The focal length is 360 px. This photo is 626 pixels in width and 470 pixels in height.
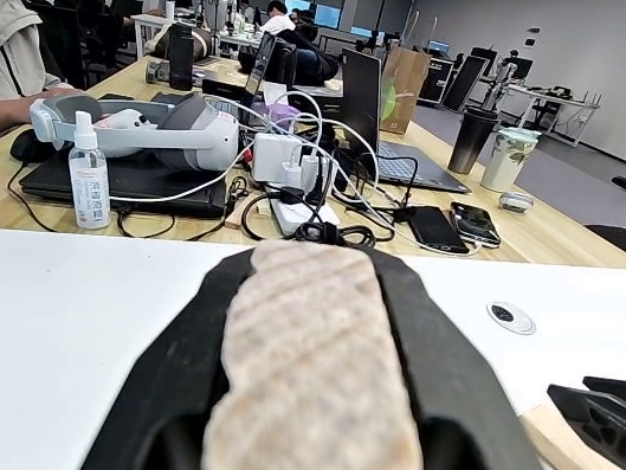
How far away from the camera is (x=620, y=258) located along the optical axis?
721 mm

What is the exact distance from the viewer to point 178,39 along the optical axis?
1.213 metres

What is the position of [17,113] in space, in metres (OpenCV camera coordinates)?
(-0.591, -0.243, 0.721)

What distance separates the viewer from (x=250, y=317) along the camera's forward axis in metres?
0.071

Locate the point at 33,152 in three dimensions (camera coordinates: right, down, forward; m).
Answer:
(-0.440, -0.130, 0.570)

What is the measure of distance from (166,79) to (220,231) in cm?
104.7

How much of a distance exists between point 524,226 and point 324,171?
0.476 m

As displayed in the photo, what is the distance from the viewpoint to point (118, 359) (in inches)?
11.65

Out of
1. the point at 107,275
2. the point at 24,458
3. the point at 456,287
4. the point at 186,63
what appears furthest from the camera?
the point at 186,63

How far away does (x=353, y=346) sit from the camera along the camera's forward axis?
0.065m

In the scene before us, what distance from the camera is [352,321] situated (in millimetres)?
70

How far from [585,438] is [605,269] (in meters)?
0.550

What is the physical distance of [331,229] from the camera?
51.3 cm

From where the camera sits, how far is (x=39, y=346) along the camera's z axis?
29.2 centimetres

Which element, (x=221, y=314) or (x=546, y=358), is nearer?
(x=221, y=314)

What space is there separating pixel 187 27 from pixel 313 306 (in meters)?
1.413

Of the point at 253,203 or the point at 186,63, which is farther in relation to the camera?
the point at 186,63

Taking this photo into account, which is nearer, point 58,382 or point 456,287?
point 58,382

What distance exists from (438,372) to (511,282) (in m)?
0.556

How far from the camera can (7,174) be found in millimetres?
532

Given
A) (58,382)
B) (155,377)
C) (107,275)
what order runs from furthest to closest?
(107,275), (58,382), (155,377)

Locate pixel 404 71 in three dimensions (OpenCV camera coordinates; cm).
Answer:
(32.3, -57.8, 129.2)

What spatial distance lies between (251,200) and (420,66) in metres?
1.008
